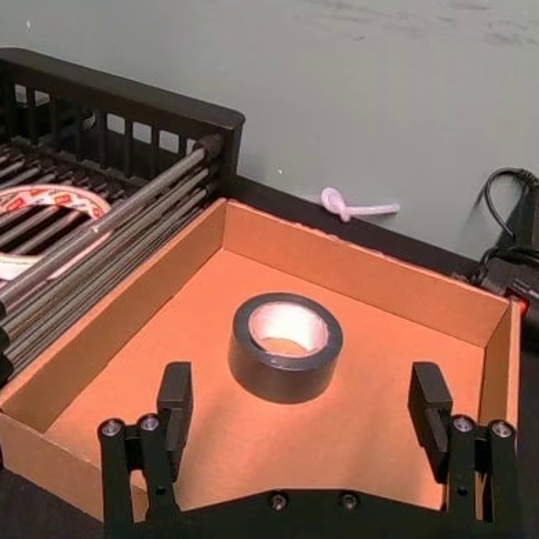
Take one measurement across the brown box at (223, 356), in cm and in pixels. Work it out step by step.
Physical size ≈ 23.8 cm
Opposite edges: (33, 363), (517, 347)
Apparent size = √((517 - 33)² + (363 - 347)²) = 484 px
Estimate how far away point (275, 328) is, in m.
0.318
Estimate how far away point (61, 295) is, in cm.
24.8
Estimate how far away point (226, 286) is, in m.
0.356
